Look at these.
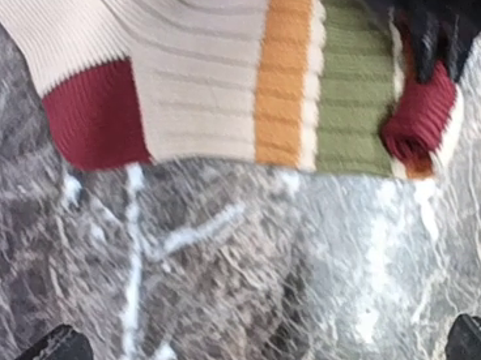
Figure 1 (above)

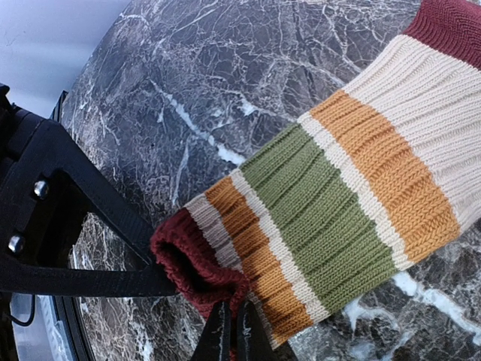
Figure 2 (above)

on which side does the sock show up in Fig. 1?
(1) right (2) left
2

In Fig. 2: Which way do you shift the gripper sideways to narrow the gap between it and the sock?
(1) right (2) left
1

